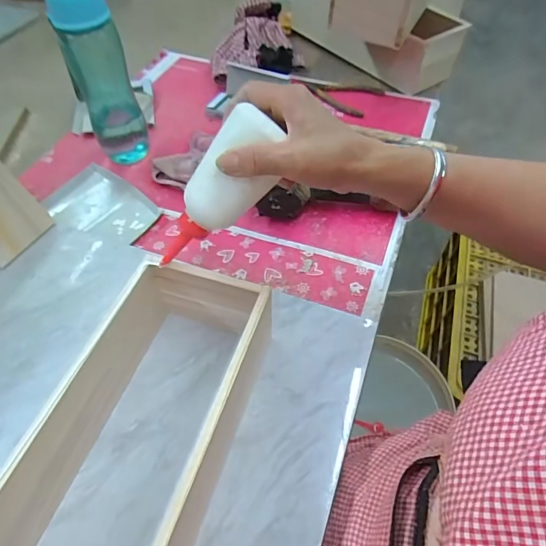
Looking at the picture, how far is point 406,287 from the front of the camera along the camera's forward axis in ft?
4.423

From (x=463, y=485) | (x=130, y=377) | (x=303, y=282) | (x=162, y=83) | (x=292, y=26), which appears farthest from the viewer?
(x=292, y=26)

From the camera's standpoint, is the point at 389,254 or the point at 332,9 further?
the point at 332,9

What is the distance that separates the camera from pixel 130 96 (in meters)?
0.606

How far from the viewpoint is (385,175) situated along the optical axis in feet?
1.075

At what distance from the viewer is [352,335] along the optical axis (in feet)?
1.432

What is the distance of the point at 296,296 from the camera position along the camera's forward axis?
478 millimetres

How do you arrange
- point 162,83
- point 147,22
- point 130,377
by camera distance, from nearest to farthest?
point 130,377
point 162,83
point 147,22

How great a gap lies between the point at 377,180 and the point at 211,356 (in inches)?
9.12

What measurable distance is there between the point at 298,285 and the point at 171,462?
232 millimetres

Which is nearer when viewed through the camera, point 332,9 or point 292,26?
point 332,9

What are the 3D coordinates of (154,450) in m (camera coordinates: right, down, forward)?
(-0.106, 0.158, 0.360)

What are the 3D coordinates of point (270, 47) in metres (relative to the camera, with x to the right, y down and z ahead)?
(-0.005, -0.440, 0.807)

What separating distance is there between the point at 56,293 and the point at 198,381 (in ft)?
0.667

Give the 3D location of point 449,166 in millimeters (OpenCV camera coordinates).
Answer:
(143, -86, 337)

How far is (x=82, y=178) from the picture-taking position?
1.989ft

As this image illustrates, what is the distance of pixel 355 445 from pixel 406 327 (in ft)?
2.851

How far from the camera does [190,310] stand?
0.424 metres

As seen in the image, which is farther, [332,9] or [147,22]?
[147,22]

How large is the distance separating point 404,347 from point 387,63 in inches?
20.43

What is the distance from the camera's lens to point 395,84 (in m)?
0.757

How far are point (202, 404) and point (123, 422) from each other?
7.4 centimetres

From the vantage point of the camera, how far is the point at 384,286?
486 millimetres
